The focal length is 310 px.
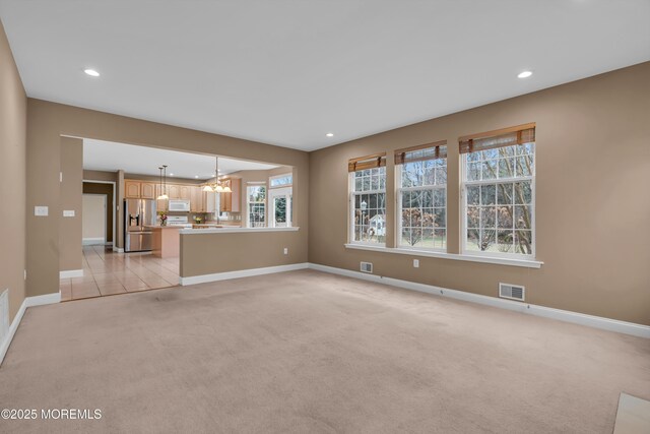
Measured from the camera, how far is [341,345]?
2.81 meters

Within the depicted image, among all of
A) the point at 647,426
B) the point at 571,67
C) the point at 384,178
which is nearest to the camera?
the point at 647,426

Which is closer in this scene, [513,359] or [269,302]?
[513,359]

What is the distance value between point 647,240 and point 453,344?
7.09ft

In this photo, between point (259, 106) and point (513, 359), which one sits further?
point (259, 106)

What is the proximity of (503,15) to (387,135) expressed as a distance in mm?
3061

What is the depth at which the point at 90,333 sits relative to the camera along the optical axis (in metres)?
3.06

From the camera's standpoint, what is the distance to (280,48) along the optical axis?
108 inches

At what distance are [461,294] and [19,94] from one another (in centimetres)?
585

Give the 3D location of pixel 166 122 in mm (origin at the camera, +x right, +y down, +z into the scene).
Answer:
(-2492, -1481, 4812)

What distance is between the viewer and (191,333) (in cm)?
307

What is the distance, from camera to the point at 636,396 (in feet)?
6.66

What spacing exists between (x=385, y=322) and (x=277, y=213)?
253 inches

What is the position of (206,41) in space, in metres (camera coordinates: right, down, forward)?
(-1.02, -1.51, 2.64)

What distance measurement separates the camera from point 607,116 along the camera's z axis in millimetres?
3197

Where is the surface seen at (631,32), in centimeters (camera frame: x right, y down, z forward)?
(252, -152, 253)

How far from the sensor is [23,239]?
3662 mm

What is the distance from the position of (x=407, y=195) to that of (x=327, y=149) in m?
2.20

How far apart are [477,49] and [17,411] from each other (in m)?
4.29

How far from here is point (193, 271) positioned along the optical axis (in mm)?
5289

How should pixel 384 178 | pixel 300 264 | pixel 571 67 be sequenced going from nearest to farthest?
pixel 571 67 < pixel 384 178 < pixel 300 264

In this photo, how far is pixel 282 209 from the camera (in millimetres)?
9188

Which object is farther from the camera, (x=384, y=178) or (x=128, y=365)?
(x=384, y=178)
